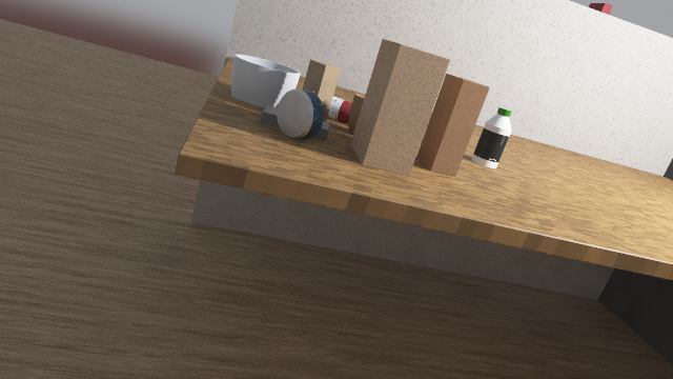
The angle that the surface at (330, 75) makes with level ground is 90 deg.
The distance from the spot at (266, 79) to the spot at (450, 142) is 39.1 centimeters.
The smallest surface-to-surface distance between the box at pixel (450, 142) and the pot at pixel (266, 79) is 29.9 centimeters.
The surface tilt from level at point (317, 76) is 89 deg.
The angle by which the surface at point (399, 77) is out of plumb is 0 deg.
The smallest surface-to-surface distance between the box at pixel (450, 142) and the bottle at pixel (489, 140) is 18.1 centimeters.
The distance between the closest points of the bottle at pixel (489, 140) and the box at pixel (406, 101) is 28.6 centimeters.
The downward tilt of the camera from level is 18 deg.
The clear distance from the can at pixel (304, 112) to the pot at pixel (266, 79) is 15.6 centimeters.
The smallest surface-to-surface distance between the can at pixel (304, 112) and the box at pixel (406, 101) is 7.5 centimeters.
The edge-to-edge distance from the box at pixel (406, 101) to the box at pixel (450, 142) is 5.8 centimeters.
